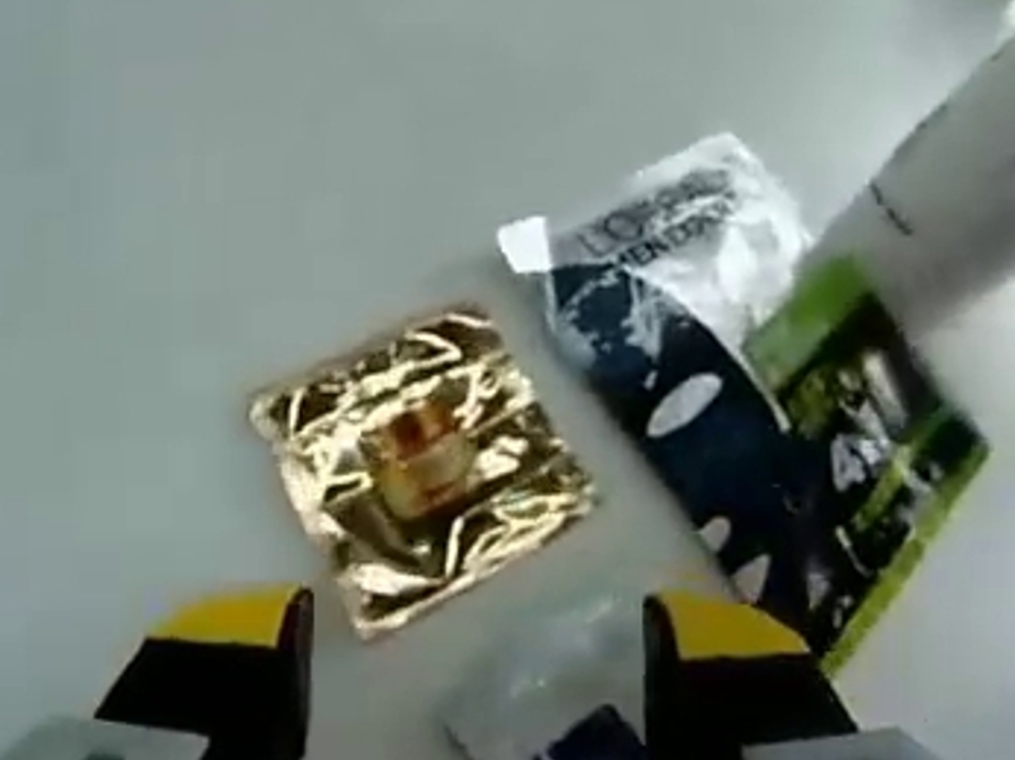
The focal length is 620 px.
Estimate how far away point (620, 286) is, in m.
0.170
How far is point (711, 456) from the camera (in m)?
0.152
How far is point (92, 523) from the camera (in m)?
0.118
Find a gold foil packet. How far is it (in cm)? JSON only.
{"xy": [426, 465], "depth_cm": 13.9}
